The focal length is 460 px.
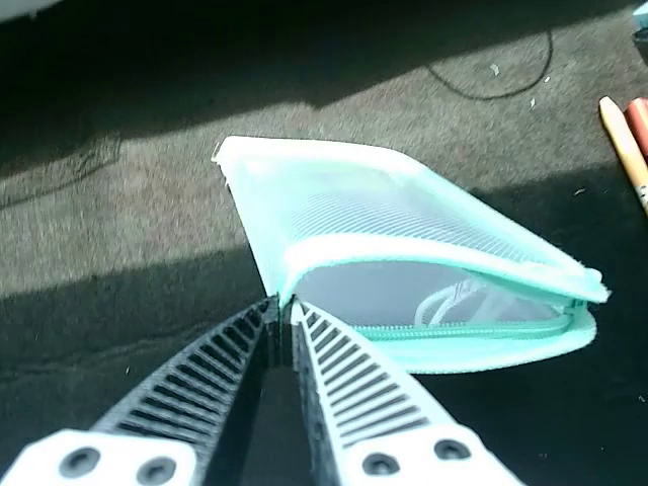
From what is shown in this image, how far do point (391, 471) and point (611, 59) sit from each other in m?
0.340

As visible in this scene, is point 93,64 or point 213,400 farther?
point 93,64

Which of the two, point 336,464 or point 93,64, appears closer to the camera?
point 336,464

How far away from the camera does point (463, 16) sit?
31.7 centimetres

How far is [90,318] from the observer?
30.4 centimetres

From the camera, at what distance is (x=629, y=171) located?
0.980 feet

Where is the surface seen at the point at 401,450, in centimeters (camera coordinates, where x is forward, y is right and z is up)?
(7.4, 1.4, -3.5)

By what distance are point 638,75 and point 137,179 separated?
13.52 inches

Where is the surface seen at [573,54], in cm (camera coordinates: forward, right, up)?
(31.1, 17.5, 12.2)

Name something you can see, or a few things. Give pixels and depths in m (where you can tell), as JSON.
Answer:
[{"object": "mint mesh pouch", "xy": [405, 254]}, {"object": "orange pencil", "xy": [623, 142], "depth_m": 0.298}]

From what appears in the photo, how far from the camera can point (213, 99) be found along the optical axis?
31.8 cm

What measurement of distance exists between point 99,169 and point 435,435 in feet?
0.984

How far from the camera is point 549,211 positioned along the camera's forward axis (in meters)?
0.301

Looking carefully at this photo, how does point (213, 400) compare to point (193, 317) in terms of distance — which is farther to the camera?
point (193, 317)

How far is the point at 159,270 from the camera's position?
12.14 inches

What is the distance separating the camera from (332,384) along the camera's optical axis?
0.315 feet

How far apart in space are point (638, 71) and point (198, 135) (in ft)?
0.979

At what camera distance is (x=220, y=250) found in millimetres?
308
